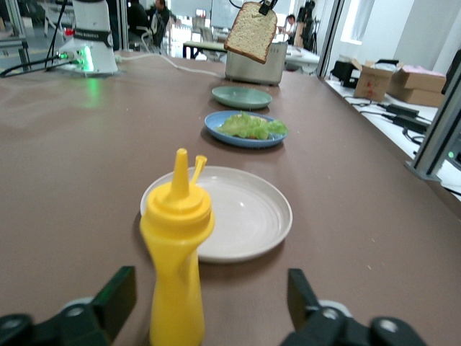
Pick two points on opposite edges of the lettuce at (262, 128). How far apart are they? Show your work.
True size: about 13.9 cm
Edge pixels: (225, 121), (286, 133)
Apparent size = sqrt((286 - 225)^2 + (133 - 121)^2) = 62 px
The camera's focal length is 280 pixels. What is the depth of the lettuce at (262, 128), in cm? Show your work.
Depth = focal length * true size / apparent size = 280 * 13.9 / 62 = 62.8 cm
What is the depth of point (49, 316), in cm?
24.0
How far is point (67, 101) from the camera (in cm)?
73.5
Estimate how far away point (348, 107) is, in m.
1.07
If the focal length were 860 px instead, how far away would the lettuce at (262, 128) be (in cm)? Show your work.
Depth = focal length * true size / apparent size = 860 * 13.9 / 62 = 192.8 cm
